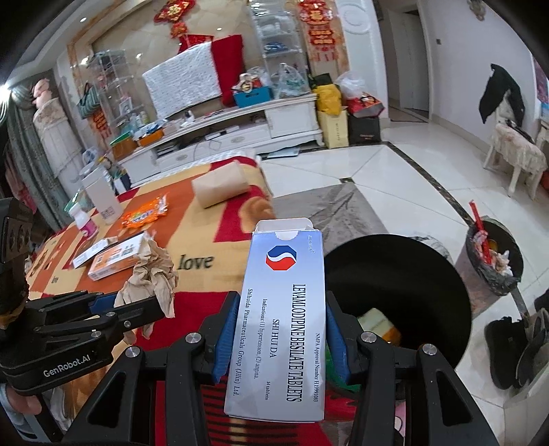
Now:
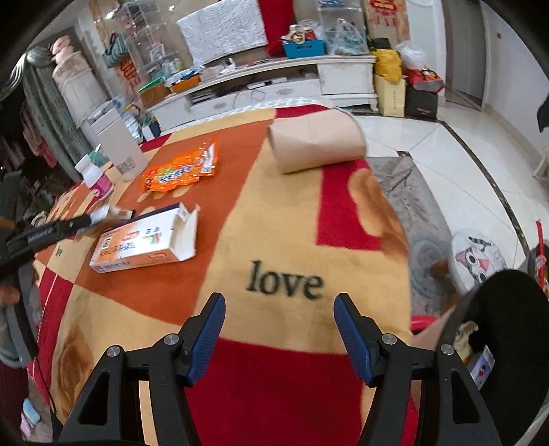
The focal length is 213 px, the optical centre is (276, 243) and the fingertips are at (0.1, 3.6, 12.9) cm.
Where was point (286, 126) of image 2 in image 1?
[200, 180]
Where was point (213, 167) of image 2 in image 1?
[166, 210]
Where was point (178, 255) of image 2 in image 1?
[143, 258]
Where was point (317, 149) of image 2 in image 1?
[218, 190]
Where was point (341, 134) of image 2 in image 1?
[233, 178]
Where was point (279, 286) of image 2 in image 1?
[192, 265]
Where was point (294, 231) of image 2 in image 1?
[204, 237]
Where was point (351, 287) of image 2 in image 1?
[229, 259]
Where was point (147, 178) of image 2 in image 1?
[124, 220]
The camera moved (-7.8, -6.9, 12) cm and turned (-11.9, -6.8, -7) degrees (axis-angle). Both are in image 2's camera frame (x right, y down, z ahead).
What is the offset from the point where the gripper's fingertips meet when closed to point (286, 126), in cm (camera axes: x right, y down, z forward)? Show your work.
Same point in image 1: (200, 180)
Lens distortion: too large to triangulate
Estimated depth ≈ 18.0 cm
Right of the camera ≈ 0.9 cm
Down from the camera ≈ -11.2 cm
Offset = (right, down, depth) − fingertips = (0.9, -11.2, 18.0) − (0.1, 3.6, 12.9) = (0.8, -14.8, 5.1) cm
Would the fingertips close on that exact spot? no
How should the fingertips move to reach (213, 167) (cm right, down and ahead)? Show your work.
Same point in image 1: (166, 210)
Lens distortion: too large to triangulate
Estimated depth ≈ 23.9 cm
Right of the camera ≈ -7.6 cm
Down from the camera ≈ -9.3 cm
Offset = (right, down, depth) − fingertips = (-7.6, -9.3, 23.9) − (0.1, 3.6, 12.9) = (-7.7, -12.9, 11.0) cm
Would the fingertips close on that exact spot? no
